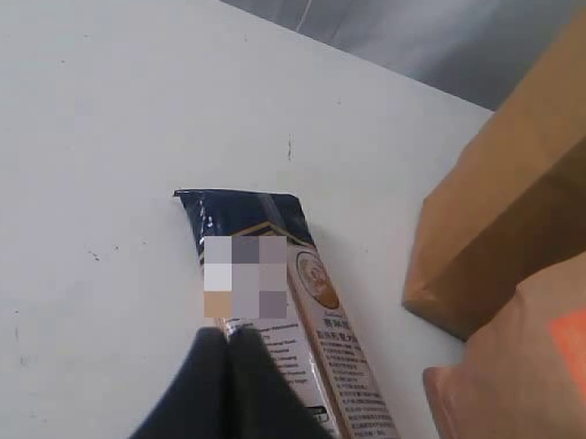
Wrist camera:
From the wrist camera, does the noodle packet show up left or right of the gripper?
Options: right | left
right
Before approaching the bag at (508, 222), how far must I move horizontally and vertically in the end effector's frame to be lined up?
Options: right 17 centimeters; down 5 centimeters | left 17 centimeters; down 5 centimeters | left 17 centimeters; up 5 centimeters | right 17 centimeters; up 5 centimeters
right 17 centimeters; down 5 centimeters
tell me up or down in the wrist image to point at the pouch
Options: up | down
down
